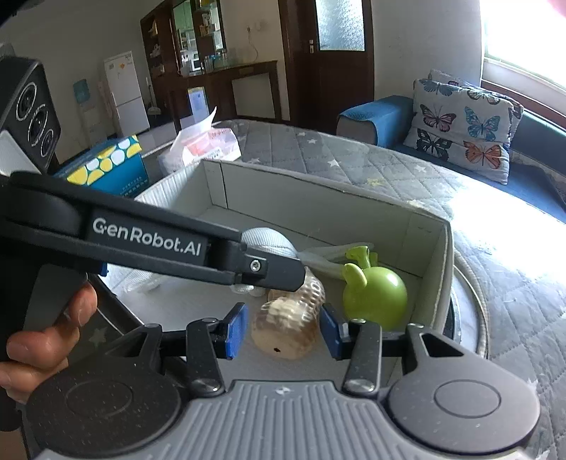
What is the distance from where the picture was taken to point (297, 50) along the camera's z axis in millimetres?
1911

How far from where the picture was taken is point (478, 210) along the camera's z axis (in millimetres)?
293

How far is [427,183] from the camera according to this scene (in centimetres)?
34.9

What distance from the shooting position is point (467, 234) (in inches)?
10.28

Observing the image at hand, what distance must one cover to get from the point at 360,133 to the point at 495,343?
3.635 feet

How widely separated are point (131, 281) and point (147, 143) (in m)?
3.513

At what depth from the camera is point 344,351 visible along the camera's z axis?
92 mm

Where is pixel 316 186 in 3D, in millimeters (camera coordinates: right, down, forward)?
(31, -54, 238)

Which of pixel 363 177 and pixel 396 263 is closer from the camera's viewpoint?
pixel 396 263

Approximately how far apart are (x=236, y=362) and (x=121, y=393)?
5.75 inches

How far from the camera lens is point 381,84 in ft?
5.080

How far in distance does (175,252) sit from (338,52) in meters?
2.378

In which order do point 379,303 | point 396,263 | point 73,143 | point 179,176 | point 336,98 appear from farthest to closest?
point 73,143 > point 336,98 > point 179,176 > point 396,263 > point 379,303

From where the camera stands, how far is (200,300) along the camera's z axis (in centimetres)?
22.9

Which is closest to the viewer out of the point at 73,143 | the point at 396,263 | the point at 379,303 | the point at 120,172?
the point at 379,303

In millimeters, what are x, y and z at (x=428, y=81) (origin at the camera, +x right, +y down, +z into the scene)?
(823, -921, 1100)

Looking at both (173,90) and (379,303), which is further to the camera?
(173,90)

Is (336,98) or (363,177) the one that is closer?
(363,177)

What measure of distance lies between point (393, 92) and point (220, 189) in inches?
70.91

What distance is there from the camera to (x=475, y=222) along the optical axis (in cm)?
27.6

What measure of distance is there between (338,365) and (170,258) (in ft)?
0.492

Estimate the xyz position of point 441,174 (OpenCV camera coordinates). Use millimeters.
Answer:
(264, -117, 369)

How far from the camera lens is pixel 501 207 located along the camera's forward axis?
29.3cm
